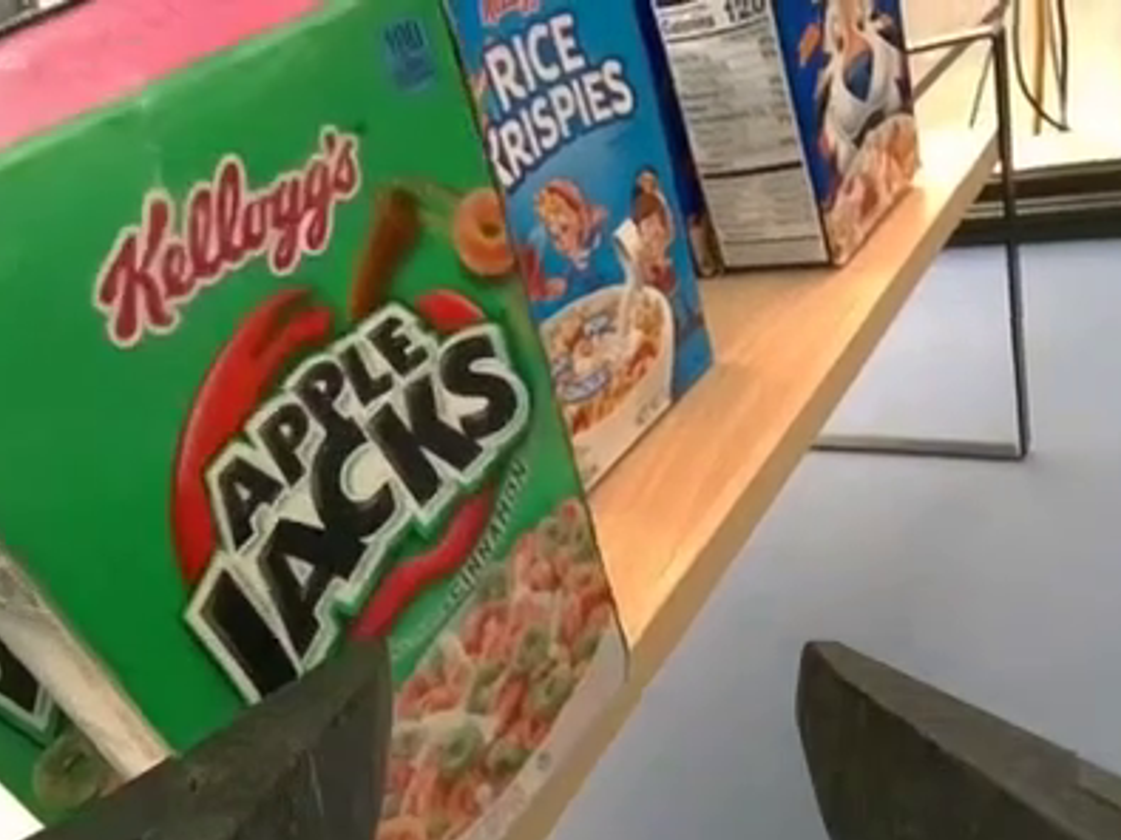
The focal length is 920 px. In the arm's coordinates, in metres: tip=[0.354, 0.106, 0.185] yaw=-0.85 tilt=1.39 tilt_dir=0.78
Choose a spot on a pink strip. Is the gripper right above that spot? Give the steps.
Pink strip: at (86, 58)
Where the gripper would land: below the image
Gap right in the image: about -0.031 m
Gap up in the image: about 0.021 m
Image right, in the arm's axes = (cos(yaw), sin(yaw)) = (cos(-0.85), sin(-0.85)) = (0.660, -0.751)
Image up, in the arm's axes = (-sin(yaw), cos(yaw)) = (0.751, 0.660)
Move = gap right * image right + gap up * image up = -0.031 * (0.660, -0.751) + 0.021 * (0.751, 0.660) = (-0.005, 0.037) m
New position = tip + move = (0.354, 0.106) + (-0.005, 0.037) = (0.349, 0.143) m
Distance to move = sqrt((-0.005)^2 + 0.037^2) = 0.037 m
Lined up (within 0.02 m)? 0.037 >= 0.02, so no
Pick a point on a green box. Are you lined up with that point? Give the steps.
Green box: at (154, 353)
Where the gripper would land: below the image
Gap right in the image: about -0.035 m
Gap up in the image: about 0.011 m
Image right, in the arm's axes = (cos(yaw), sin(yaw)) = (cos(-0.85), sin(-0.85)) = (0.660, -0.751)
Image up, in the arm's axes = (-sin(yaw), cos(yaw)) = (0.751, 0.660)
Move = gap right * image right + gap up * image up = -0.035 * (0.660, -0.751) + 0.011 * (0.751, 0.660) = (-0.015, 0.034) m
New position = tip + move = (0.354, 0.106) + (-0.015, 0.034) = (0.339, 0.140) m
Distance to move = sqrt((-0.015)^2 + 0.034^2) = 0.037 m
Lined up (within 0.02 m)? 0.037 >= 0.02, so no
